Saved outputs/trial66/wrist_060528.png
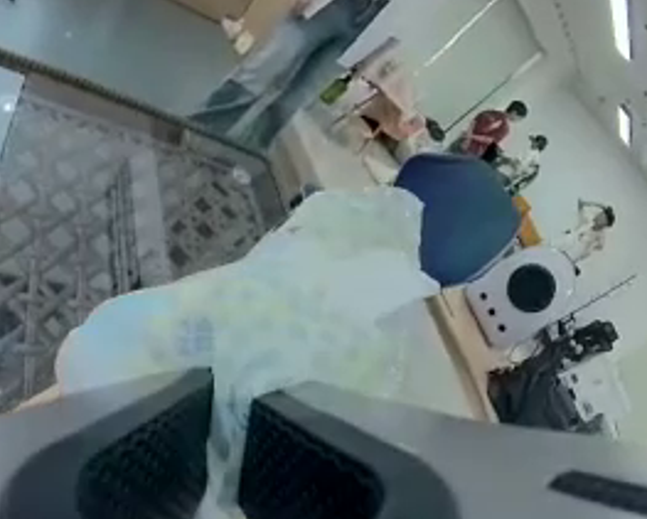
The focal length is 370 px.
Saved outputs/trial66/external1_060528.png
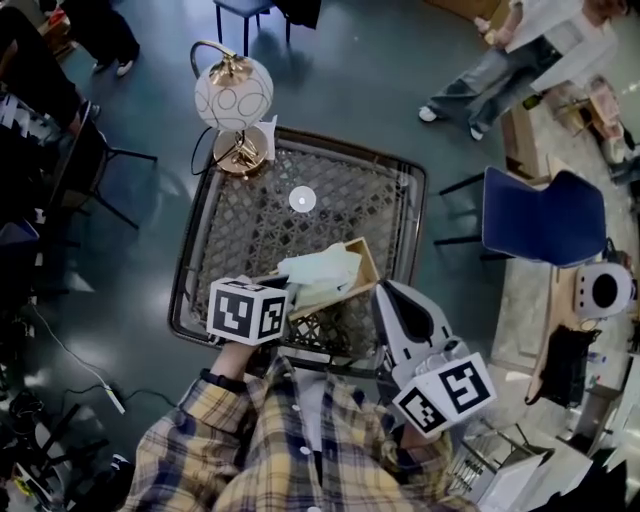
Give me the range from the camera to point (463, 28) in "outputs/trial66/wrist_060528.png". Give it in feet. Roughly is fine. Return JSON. {"result_ft": 13}
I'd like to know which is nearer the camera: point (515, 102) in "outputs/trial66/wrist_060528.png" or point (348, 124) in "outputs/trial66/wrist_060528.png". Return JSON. {"result": "point (348, 124) in \"outputs/trial66/wrist_060528.png\""}
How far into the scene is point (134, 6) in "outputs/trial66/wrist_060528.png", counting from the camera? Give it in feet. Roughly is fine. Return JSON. {"result_ft": 6}
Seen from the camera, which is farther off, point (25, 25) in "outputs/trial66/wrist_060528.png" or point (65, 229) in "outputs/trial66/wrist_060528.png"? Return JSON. {"result": "point (25, 25) in \"outputs/trial66/wrist_060528.png\""}
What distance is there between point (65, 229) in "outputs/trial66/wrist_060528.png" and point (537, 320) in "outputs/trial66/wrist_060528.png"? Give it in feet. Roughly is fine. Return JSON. {"result_ft": 5}
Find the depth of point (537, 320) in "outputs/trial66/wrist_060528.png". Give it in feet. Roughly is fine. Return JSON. {"result_ft": 5}
